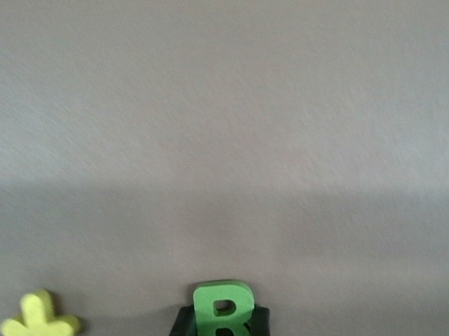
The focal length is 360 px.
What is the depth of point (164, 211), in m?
0.157
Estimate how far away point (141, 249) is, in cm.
15.7
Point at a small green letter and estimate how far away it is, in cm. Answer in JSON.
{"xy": [225, 303], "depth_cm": 15.8}
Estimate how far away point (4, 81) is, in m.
0.149
